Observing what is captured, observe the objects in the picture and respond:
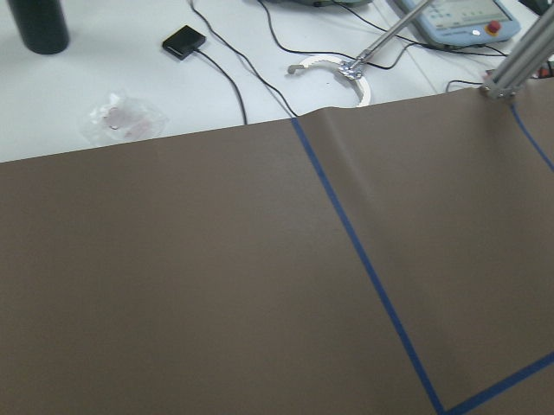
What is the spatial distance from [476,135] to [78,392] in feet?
2.045

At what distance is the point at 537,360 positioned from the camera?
0.468 metres

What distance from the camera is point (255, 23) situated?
0.766 m

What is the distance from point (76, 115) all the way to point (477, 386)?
0.618 m

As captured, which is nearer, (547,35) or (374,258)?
(374,258)

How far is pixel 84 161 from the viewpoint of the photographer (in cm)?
44.5

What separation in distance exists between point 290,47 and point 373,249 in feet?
1.493

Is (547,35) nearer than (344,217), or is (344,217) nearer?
(344,217)

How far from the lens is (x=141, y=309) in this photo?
389 millimetres

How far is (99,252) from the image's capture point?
15.92 inches

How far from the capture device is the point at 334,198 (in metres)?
0.506

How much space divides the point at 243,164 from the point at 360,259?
0.183 metres

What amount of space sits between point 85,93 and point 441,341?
1.921 ft

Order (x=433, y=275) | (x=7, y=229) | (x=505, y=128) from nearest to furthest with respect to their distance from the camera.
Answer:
(x=7, y=229) → (x=433, y=275) → (x=505, y=128)

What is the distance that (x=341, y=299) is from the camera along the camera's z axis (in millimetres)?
445

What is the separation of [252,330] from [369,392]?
0.438ft

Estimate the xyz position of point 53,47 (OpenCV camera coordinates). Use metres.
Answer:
(-0.343, -0.248, 0.613)

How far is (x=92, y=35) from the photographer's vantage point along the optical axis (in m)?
0.649

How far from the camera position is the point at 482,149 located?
61.6cm

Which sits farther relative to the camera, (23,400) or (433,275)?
(433,275)

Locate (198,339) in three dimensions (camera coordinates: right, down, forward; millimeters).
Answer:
(-76, 126, 389)

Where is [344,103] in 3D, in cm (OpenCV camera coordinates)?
(12.1, -19.1, 72.5)

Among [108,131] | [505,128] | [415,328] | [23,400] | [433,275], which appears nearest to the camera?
[23,400]
